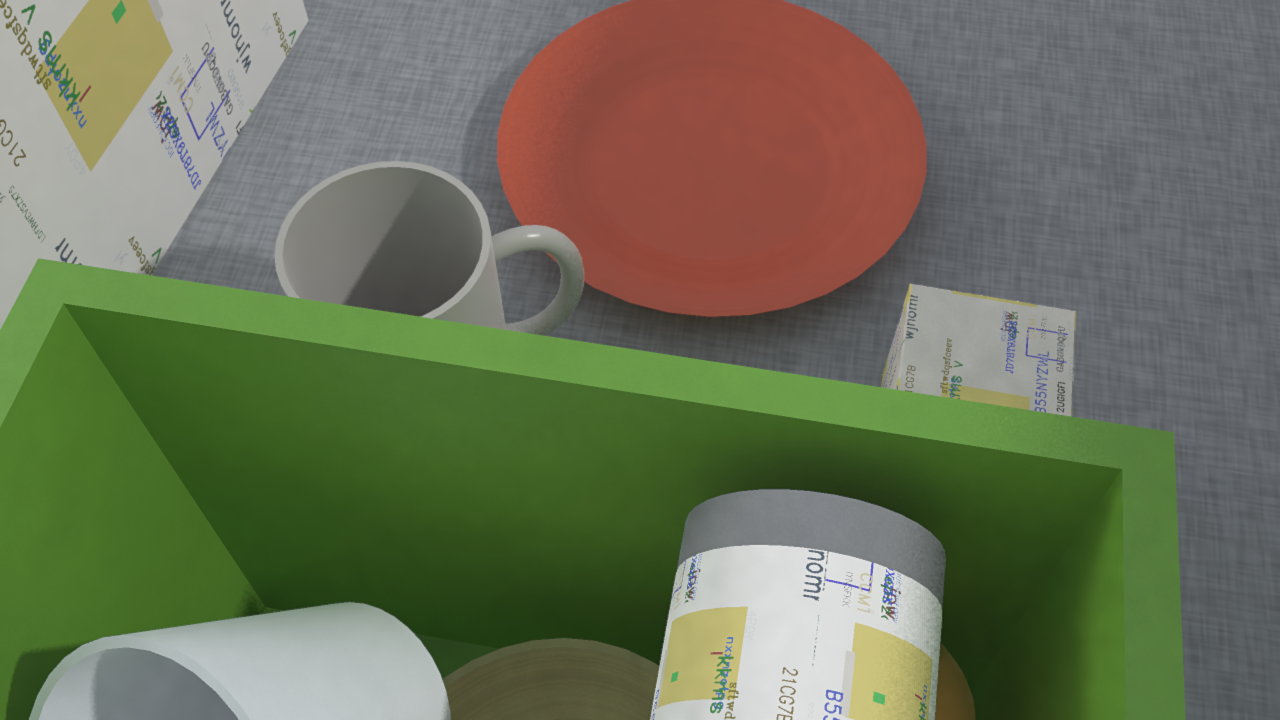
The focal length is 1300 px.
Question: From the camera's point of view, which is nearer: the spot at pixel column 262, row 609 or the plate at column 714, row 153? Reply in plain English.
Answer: Of the two, the spot at pixel column 262, row 609 and the plate at column 714, row 153, the one nearest the camera is the spot at pixel column 262, row 609.

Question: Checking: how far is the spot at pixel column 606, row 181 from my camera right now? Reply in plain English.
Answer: The spot at pixel column 606, row 181 sits 64.4 cm from the camera.

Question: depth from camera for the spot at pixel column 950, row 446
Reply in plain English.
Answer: The spot at pixel column 950, row 446 lies at roughly 32.3 cm from the camera.

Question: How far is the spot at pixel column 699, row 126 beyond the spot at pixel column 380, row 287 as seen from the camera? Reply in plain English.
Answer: With the spot at pixel column 380, row 287 set to zero depth, the spot at pixel column 699, row 126 sits at 9.0 cm.

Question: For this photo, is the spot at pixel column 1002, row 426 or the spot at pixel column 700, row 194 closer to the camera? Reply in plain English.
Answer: Between the spot at pixel column 1002, row 426 and the spot at pixel column 700, row 194, the one more in the foreground is the spot at pixel column 1002, row 426.

